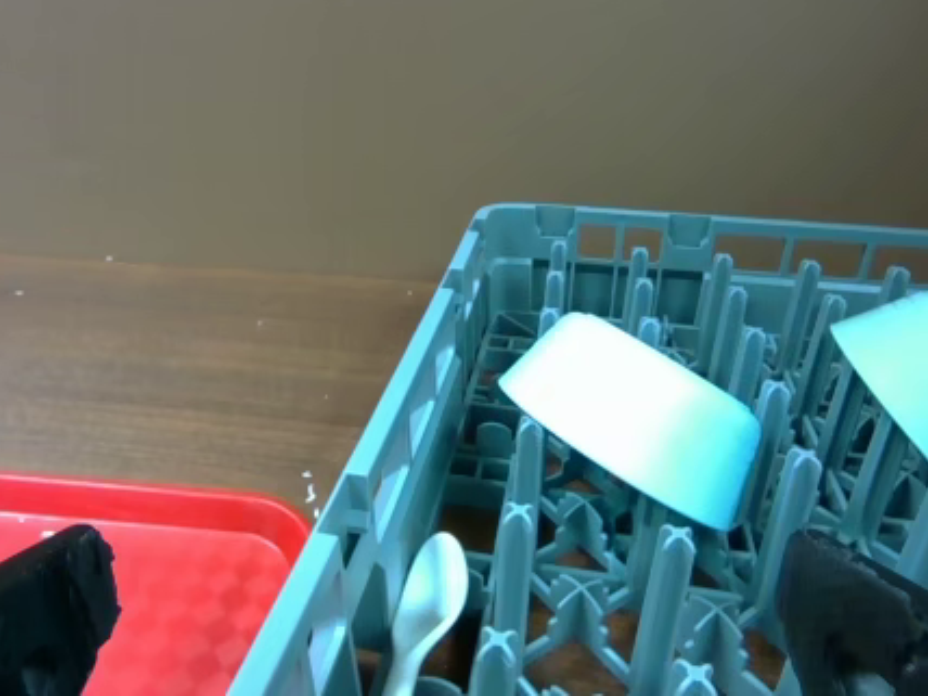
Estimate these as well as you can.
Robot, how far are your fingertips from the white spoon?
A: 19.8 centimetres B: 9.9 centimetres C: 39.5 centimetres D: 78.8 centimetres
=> A
